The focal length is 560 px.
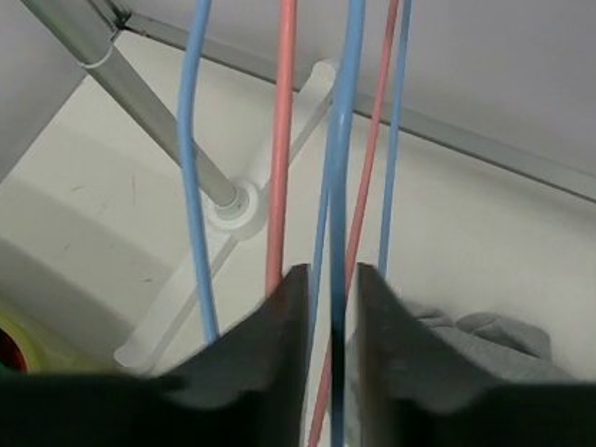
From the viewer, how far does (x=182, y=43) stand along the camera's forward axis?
0.699m

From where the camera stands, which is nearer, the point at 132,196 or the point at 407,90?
the point at 407,90

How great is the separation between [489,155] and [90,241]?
42.5 centimetres

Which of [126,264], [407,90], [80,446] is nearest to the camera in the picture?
[80,446]

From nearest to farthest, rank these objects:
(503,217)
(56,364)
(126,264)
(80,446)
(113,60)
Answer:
(80,446)
(113,60)
(56,364)
(503,217)
(126,264)

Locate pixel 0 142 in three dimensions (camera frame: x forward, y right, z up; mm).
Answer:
(736, -379, 104)

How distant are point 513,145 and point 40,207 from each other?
522 millimetres

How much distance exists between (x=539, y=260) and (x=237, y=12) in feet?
1.309

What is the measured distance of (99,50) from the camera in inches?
13.35

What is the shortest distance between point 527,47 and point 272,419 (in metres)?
0.409

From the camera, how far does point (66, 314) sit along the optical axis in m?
0.588

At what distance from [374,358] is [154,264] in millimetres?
520

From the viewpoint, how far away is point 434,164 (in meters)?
0.537

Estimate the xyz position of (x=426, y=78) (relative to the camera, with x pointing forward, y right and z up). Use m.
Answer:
(0.510, 0.120, 0.135)

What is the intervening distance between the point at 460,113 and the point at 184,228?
301 millimetres

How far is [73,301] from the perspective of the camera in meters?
0.592

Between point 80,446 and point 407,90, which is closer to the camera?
point 80,446

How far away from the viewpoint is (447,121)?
551 mm

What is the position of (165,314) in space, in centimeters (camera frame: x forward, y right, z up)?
(53.6, -12.4, -8.5)

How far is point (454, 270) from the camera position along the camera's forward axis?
491 millimetres

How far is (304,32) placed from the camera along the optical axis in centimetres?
56.1

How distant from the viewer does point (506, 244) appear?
486 mm

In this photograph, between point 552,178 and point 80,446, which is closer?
point 80,446
